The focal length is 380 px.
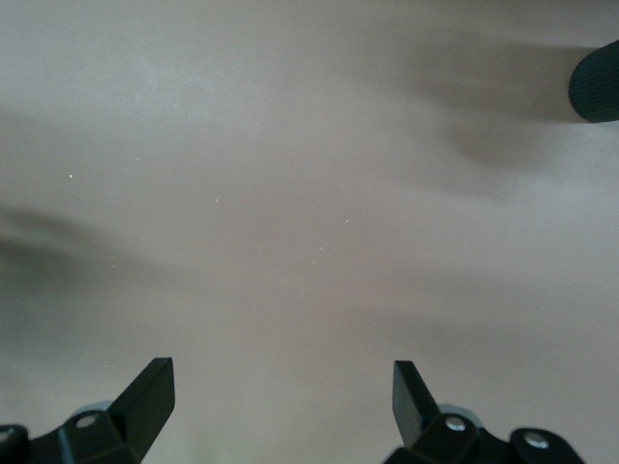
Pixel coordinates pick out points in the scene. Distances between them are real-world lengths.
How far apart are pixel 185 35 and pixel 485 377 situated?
26.36 inches

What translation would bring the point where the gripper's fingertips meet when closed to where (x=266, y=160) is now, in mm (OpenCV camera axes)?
(-54, -163, 368)

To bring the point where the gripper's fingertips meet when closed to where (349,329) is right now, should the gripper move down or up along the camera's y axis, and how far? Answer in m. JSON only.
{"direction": "down", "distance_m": 0.088}

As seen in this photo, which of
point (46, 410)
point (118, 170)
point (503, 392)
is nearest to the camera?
point (118, 170)

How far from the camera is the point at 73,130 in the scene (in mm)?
534

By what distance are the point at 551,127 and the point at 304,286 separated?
41.3cm

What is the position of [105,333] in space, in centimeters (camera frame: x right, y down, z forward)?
(-32.9, 16.1, 59.4)

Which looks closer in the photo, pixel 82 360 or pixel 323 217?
pixel 323 217

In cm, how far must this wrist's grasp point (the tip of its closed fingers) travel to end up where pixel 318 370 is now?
45.6

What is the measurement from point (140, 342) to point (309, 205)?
34.8 cm

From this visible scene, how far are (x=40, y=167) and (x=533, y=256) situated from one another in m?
0.74

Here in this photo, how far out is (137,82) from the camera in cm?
51.8

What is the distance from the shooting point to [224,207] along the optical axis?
54.7 cm

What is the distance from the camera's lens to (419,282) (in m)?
0.56

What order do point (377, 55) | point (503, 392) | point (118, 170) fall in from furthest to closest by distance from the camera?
point (503, 392) → point (118, 170) → point (377, 55)

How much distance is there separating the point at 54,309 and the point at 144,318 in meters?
0.15

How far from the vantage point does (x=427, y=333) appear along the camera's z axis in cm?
57.2

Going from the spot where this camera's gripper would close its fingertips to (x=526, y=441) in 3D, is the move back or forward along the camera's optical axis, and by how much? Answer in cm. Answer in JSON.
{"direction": "back", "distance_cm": 6.9}

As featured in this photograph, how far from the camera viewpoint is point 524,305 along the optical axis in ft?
1.83

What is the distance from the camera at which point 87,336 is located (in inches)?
23.45

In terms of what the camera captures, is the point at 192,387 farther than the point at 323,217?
Yes

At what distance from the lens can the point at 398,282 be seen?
0.56m

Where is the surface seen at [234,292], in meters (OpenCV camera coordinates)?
(-0.118, 0.090, 0.572)

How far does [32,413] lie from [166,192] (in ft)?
1.49

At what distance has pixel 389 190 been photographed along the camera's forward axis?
1.751ft

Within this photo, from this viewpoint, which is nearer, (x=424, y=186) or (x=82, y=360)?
(x=424, y=186)

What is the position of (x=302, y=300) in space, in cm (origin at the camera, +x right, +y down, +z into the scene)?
(-1.5, 10.1, 57.0)
